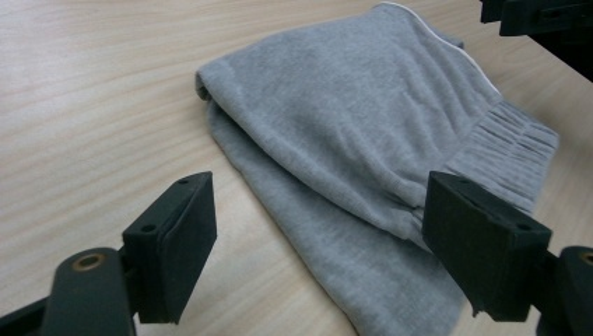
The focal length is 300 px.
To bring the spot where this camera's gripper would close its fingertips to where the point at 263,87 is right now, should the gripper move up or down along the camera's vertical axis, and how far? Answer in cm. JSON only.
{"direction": "up", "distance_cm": 5.5}

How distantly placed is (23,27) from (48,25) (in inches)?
0.47

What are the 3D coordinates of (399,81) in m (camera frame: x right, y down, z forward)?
(0.067, -0.057, 0.199)

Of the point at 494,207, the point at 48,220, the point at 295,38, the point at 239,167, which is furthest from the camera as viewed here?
the point at 295,38

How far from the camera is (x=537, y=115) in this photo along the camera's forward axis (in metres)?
0.32

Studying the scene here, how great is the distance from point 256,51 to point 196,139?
0.210 feet

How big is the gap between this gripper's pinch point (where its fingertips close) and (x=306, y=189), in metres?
0.05

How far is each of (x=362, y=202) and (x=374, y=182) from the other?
1.2 cm

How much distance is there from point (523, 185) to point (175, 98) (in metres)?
0.20

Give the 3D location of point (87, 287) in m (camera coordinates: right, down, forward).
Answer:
(-0.038, 0.022, 0.055)

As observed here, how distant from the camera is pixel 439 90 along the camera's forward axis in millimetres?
203

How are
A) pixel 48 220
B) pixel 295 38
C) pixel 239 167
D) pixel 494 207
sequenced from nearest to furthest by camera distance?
1. pixel 494 207
2. pixel 48 220
3. pixel 239 167
4. pixel 295 38

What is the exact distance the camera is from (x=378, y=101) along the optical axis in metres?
0.18

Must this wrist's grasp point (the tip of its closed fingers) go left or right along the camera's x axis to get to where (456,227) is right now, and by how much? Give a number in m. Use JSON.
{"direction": "right", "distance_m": 0.034}

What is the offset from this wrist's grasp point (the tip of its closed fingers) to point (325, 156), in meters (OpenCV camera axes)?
(0.006, -0.014, 0.050)

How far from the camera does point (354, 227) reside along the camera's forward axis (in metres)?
0.16

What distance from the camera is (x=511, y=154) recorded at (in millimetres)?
170

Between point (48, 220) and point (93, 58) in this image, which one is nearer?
point (48, 220)

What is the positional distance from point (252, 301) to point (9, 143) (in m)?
0.14

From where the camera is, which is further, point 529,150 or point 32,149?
point 529,150

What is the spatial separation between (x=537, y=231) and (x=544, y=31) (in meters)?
0.23

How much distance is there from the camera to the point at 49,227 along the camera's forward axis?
127mm

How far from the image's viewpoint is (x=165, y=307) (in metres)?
0.07

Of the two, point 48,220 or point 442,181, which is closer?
point 442,181

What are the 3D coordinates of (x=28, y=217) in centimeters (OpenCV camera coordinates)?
(-11.3, 2.1, 12.7)

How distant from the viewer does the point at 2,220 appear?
12.4cm

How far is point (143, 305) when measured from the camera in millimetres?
68
